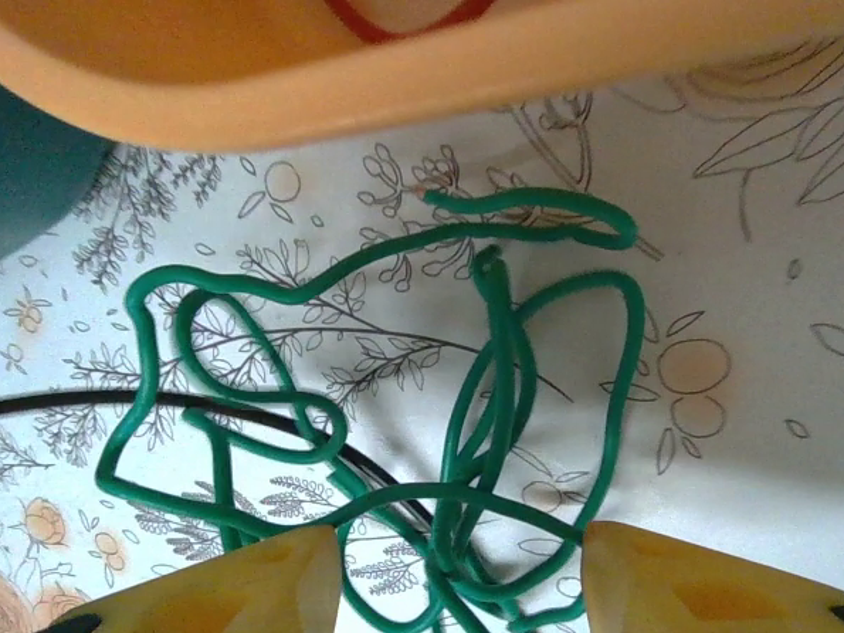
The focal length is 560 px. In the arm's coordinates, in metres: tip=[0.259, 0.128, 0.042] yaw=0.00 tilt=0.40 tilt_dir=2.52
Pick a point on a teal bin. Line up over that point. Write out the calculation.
Teal bin: pixel (48, 159)
Spot straight below the gripper: (493, 496)
Offset right in the picture: about -0.092 m
Offset up in the picture: about 0.069 m
Picture right, in the arm's axes = (cos(yaw), sin(yaw)) = (cos(0.00), sin(0.00)) = (1.000, 0.000)
Picture up, in the arm's axes = (-sin(yaw), cos(yaw)) = (0.000, 1.000)
Move = offset right * picture right + offset up * picture up = -0.092 * (1.000, 0.000) + 0.069 * (0.000, 1.000) = (-0.092, 0.069) m
Goal = tip + move = (0.259, 0.128) + (-0.092, 0.069) = (0.167, 0.197) m
Length of the move = sqrt((-0.092)^2 + 0.069^2) = 0.115 m
Lined up already (within 0.02 m)? 0.115 >= 0.02, so no
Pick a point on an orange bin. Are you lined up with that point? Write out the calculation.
Orange bin: pixel (162, 98)
Spot straight below the gripper: (493, 496)
Offset right in the picture: about -0.015 m
Offset up in the picture: about 0.066 m
Picture right, in the arm's axes = (cos(yaw), sin(yaw)) = (cos(0.00), sin(0.00)) = (1.000, 0.000)
Picture up, in the arm's axes = (-sin(yaw), cos(yaw)) = (0.000, 1.000)
Move = offset right * picture right + offset up * picture up = -0.015 * (1.000, 0.000) + 0.066 * (0.000, 1.000) = (-0.015, 0.066) m
Goal = tip + move = (0.259, 0.128) + (-0.015, 0.066) = (0.244, 0.194) m
Length of the move = sqrt((-0.015)^2 + 0.066^2) = 0.068 m
Lined up (within 0.02 m)? 0.068 >= 0.02, so no
